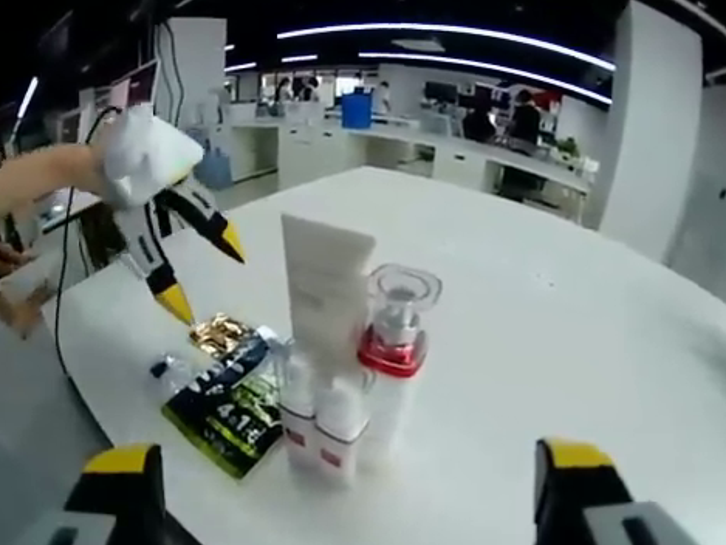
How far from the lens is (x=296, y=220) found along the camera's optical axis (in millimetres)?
178

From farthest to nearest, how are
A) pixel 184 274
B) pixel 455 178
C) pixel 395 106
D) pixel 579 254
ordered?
pixel 395 106 > pixel 455 178 > pixel 579 254 > pixel 184 274

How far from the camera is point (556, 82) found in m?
3.75

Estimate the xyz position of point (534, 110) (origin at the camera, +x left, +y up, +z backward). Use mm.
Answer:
(-2023, 1944, -3112)

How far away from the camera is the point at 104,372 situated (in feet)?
0.89

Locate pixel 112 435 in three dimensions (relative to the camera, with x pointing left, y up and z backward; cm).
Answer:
(23.6, -14.8, -20.9)

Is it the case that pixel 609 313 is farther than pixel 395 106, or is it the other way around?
pixel 395 106

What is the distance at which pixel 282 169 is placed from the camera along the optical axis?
9.870 feet

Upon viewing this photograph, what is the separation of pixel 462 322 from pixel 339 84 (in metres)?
5.55

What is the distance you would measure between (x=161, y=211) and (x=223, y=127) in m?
3.10

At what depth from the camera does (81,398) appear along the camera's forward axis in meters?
0.24

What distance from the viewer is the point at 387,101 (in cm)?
499.7

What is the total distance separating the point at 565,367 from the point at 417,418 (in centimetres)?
22.0

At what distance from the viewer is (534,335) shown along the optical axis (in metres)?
0.40

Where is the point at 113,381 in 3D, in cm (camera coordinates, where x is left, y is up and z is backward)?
(27.3, -11.4, -26.4)

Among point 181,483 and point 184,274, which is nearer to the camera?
point 181,483

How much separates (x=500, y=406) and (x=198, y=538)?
0.30 m

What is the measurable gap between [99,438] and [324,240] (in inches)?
11.42

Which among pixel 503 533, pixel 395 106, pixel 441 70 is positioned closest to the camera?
pixel 503 533

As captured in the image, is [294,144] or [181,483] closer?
[181,483]

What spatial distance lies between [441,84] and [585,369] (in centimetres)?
523.0

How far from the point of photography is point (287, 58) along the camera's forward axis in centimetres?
486.2

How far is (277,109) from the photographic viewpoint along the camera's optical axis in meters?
3.29
